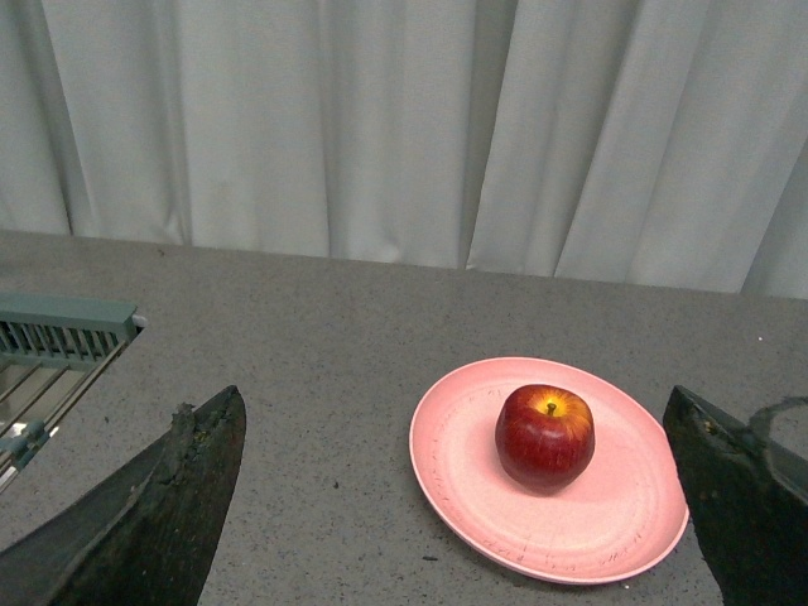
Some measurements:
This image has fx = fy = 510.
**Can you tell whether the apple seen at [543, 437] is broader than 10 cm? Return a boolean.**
false

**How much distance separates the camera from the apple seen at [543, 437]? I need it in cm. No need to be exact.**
37 cm

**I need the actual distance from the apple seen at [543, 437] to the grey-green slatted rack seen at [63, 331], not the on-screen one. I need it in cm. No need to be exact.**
58 cm

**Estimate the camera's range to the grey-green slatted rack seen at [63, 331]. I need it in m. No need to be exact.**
0.61 m

